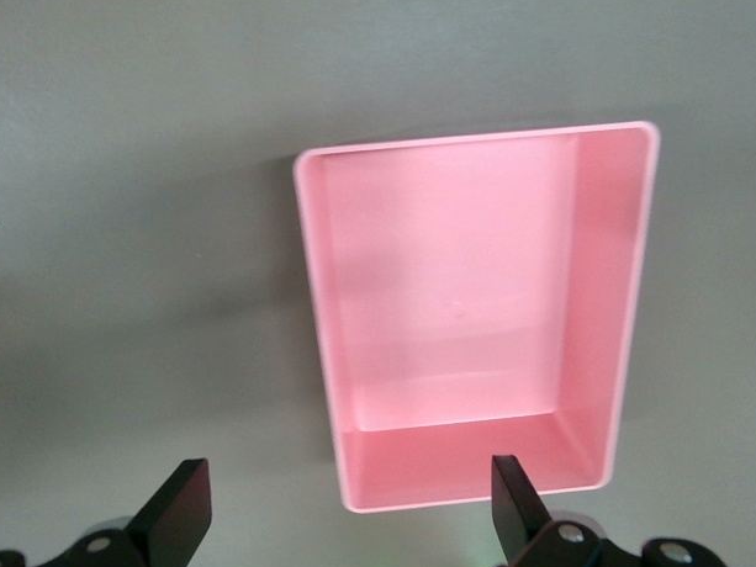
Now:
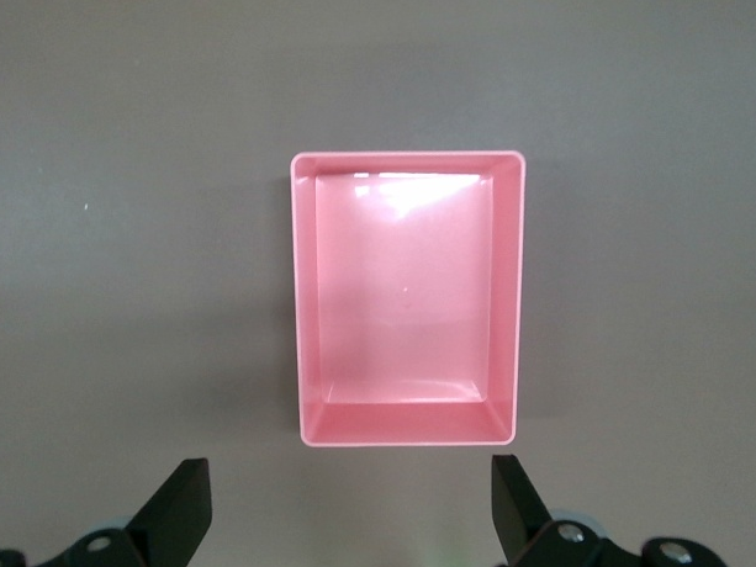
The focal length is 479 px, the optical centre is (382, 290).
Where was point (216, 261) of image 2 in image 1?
[199, 283]
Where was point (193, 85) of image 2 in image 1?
[114, 25]
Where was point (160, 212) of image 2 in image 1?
[108, 224]
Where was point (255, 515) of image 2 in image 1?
[292, 545]
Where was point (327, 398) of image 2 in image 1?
[364, 426]
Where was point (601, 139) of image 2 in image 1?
[739, 68]
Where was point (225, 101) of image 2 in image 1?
[170, 49]
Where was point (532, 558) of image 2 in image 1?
on the gripper
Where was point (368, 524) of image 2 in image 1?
[419, 540]
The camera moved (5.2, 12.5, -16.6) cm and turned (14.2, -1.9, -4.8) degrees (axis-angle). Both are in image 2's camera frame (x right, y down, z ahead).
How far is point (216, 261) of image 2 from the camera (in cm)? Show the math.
Match in image 1: (199, 283)
Lens distortion: small
With the camera's turn undone = (199, 283) rotated by (-14.2, 1.9, 4.8) degrees = (209, 388)
Parallax in y = 388 - 261 = 127 px
Pixels from centre = 388 - 290 = 98 px
Depth = (focal length * move down - pixels from centre * move ahead) / parallax = (479 * 12.5 - 98 * (-16.6)) / 127 = (5987.5 - (-1626.8)) / 127 = 7614.3 / 127 = 60.0 cm
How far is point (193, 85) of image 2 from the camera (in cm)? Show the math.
Match in image 1: (114, 25)
Lens distortion: small
With the camera's turn undone = (114, 25) rotated by (-14.2, 1.9, 4.8) degrees = (175, 149)
Parallax in y = 149 - 85 = 64 px
Pixels from centre = 149 - 290 = -141 px
Depth = (focal length * move down - pixels from centre * move ahead) / parallax = (479 * 12.5 - (-141) * (-16.6)) / 64 = (5987.5 - 2340.6) / 64 = 3646.9 / 64 = 57.0 cm
